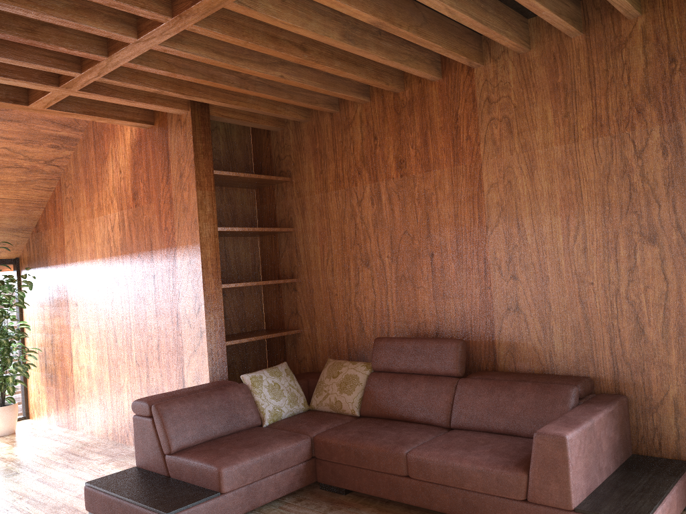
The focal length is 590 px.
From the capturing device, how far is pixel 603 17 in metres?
2.95

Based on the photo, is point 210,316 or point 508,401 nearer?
point 508,401

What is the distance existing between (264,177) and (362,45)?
59.2 inches

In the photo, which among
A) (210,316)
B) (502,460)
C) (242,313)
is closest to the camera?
(502,460)

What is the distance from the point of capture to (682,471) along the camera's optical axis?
263 cm

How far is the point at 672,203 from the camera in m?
2.77

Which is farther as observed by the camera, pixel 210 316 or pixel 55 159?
pixel 55 159

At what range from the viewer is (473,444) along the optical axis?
281 cm

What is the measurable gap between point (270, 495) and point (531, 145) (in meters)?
2.29

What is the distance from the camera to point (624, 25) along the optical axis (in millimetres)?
2884

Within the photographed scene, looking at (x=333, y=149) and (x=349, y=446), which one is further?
(x=333, y=149)

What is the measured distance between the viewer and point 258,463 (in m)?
2.96

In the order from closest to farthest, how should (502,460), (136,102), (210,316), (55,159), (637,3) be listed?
(502,460)
(637,3)
(136,102)
(210,316)
(55,159)

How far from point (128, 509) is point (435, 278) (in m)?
2.07

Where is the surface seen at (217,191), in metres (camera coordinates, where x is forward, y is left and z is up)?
(4.45, 1.01, 0.52)

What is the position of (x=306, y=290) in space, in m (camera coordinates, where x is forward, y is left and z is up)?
(4.38, 0.34, -0.22)

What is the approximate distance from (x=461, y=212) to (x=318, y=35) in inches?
52.4

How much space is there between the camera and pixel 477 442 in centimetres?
283

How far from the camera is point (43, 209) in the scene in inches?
211

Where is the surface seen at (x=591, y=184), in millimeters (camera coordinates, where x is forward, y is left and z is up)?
(3009, -1211, 385)

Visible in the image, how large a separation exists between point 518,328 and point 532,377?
307 mm

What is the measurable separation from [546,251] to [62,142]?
384cm

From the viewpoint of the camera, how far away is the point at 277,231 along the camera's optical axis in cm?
431
